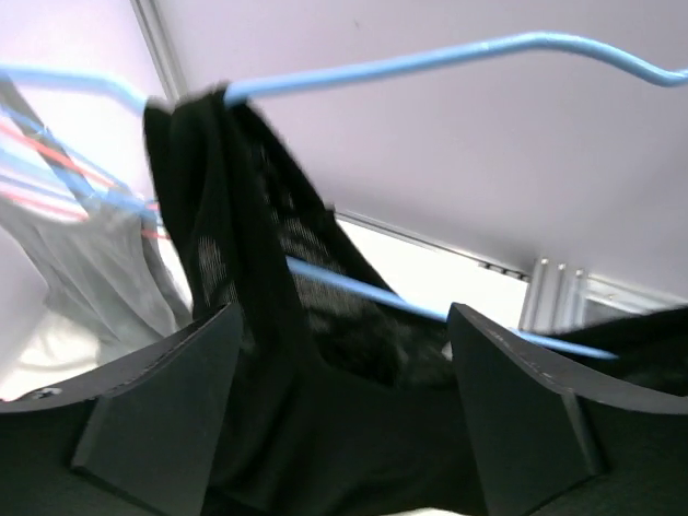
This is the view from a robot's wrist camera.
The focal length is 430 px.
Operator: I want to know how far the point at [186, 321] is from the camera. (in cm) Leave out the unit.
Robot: 54.4
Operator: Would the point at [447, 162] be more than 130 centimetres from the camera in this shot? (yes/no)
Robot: no
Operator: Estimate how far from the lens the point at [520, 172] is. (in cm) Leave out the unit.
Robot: 64.5
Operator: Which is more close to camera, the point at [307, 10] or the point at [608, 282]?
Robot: point at [307, 10]
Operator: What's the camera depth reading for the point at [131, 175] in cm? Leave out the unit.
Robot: 80.1
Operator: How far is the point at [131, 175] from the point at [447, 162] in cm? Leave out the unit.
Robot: 57.4
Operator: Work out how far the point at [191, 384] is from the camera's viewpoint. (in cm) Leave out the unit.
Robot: 10.8
